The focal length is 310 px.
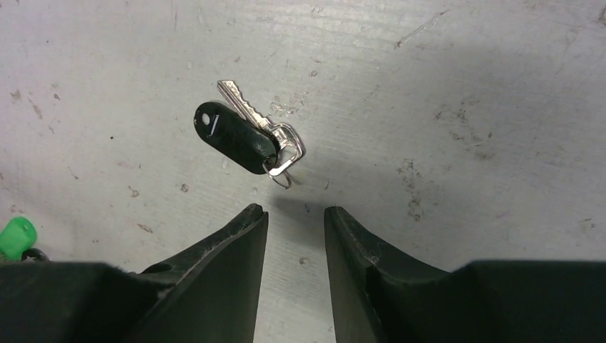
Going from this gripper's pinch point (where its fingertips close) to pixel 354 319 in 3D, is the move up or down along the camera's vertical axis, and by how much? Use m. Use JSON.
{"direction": "down", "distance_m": 0.018}

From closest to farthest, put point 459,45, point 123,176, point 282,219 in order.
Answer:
point 459,45 < point 282,219 < point 123,176

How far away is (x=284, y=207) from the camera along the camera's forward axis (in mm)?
161

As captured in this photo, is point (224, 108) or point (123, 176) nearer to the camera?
point (224, 108)

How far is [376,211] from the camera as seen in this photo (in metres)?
0.15

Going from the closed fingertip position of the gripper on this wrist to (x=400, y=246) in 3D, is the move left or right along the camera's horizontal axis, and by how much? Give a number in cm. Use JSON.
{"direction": "right", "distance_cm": 5.1}

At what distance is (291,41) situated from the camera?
0.13 m

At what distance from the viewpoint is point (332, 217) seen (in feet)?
0.40

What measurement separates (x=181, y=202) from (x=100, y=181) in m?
0.06

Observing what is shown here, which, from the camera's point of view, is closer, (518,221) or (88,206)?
(518,221)

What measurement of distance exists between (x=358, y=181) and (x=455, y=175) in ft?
0.14

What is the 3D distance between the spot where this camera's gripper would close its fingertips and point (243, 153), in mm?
37

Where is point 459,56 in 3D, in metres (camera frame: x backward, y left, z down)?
(-0.119, -0.061, -0.044)

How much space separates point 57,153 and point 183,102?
104 millimetres

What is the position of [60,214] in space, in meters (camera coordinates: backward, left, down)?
(-0.212, 0.166, 0.030)

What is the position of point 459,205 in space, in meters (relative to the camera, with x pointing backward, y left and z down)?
(-0.136, -0.070, 0.015)

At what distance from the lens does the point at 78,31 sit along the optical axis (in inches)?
6.40

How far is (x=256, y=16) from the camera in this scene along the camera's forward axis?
0.14 m

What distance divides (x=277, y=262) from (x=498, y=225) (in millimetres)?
110

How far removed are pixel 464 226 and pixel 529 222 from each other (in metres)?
0.03

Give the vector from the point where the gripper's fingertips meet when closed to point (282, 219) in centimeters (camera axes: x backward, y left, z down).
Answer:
(-1.4, 0.7, 0.7)

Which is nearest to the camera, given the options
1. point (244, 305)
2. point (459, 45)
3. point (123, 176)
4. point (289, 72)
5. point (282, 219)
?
point (244, 305)

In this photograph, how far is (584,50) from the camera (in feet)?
0.35

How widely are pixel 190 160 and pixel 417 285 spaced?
0.15m

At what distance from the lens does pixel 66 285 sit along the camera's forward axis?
0.03m

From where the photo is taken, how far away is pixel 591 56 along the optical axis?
0.11 metres

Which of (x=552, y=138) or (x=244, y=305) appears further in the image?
(x=552, y=138)
